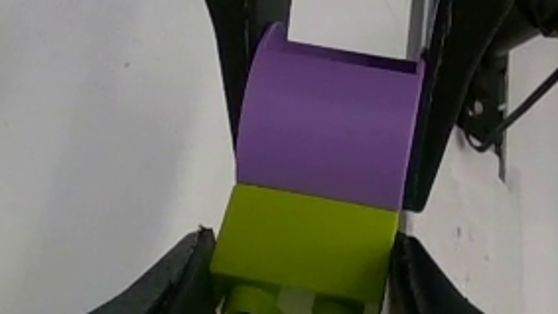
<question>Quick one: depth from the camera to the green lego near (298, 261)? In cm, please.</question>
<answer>Its depth is about 13.4 centimetres.</answer>
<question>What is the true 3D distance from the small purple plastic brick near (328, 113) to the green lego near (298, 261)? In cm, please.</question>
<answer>About 2.7 centimetres.</answer>
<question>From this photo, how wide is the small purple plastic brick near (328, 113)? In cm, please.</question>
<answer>3.0 centimetres</answer>
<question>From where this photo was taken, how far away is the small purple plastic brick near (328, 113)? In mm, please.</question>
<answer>That's 138 millimetres.</answer>
